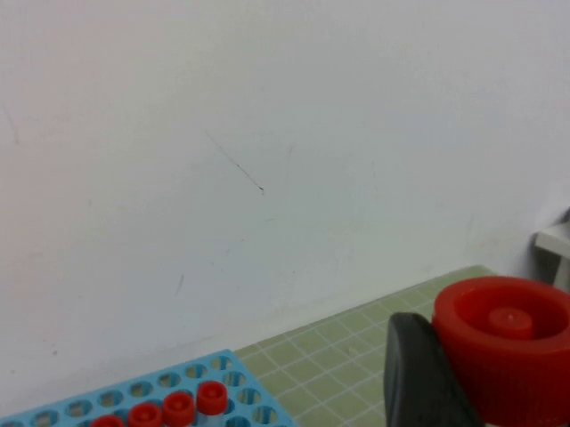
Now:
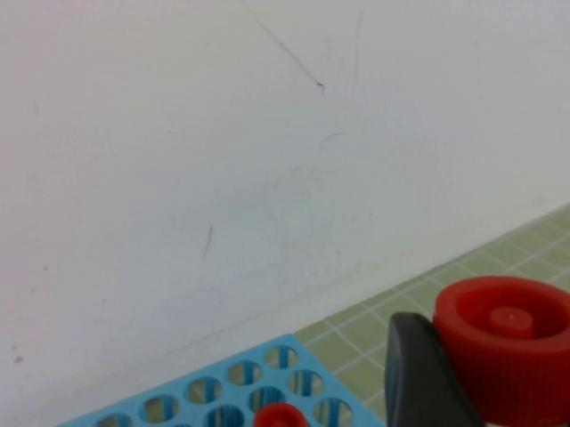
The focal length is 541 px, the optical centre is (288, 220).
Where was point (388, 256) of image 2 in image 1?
[306, 301]
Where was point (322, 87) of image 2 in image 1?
[263, 190]
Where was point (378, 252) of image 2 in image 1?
[299, 297]
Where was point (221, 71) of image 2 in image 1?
[198, 181]
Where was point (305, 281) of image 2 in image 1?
[243, 315]
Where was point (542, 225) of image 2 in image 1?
[428, 286]
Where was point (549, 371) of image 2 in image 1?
on the gripper
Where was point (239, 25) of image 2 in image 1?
[211, 156]
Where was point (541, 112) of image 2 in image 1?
[424, 206]
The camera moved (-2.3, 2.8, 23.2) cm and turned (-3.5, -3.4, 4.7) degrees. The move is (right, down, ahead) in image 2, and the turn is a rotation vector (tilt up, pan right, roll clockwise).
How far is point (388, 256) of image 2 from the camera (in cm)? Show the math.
Match in image 1: (306, 301)
Lens distortion: small
Without the rotation = (306, 301) rotated by (3.5, 3.4, -4.7) degrees = (343, 265)
Disparity in x = 343 − 388 = -45 px
Pixels from centre = 343 − 288 = 55 px
Depth = (focal length × move right − pixels from centre × move ahead) ÷ disparity = (541 × (-2.3) − 55 × 23.2) ÷ (-45) = (-1244.3 − 1276) ÷ (-45) = -2520.3 ÷ (-45) = 56.0 cm
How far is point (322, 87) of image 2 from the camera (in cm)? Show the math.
Match in image 1: (263, 190)
Lens distortion: small
Without the rotation = (263, 190) rotated by (3.5, 3.4, -4.7) degrees = (291, 158)
Disparity in y = 158 − 87 = 71 px
Pixels from centre = 158 − 220 = -62 px
Depth = (focal length × move down − pixels from centre × move ahead) ÷ disparity = (541 × 2.8 − (-62) × 23.2) ÷ 71 = (1514.8 − (-1438.4)) ÷ 71 = 2953.2 ÷ 71 = 41.6 cm
